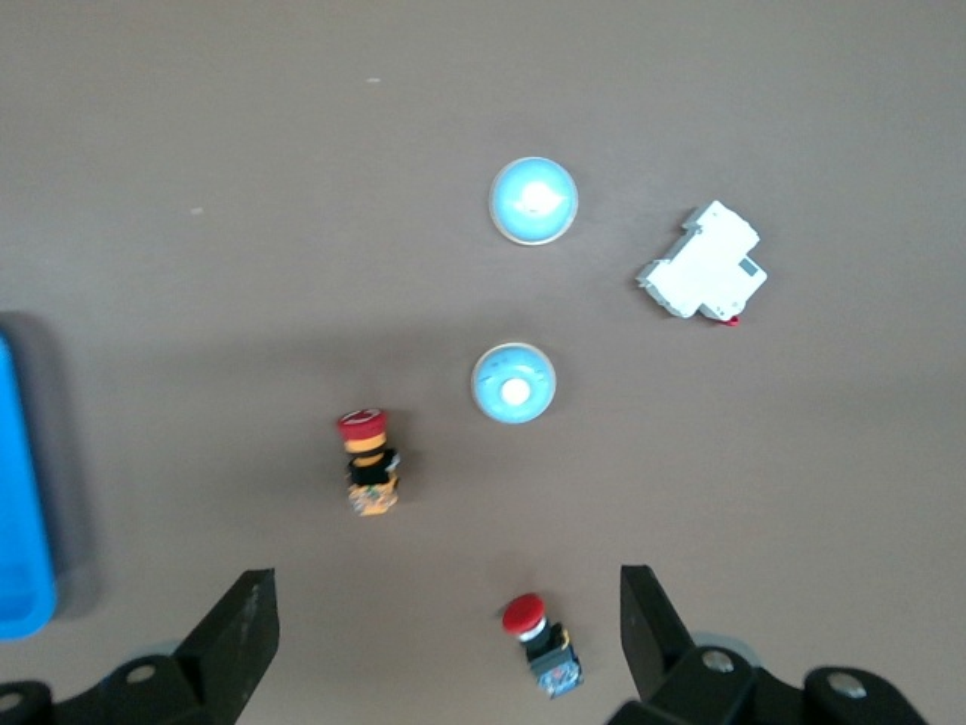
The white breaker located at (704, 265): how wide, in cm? roughly 8.1 cm
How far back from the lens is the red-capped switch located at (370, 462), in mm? roughly 452 mm
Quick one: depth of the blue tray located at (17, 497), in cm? roughly 45.0 cm
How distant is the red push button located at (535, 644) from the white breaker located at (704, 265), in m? roughly 0.326 m
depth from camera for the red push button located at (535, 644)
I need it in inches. roughly 18.7 in
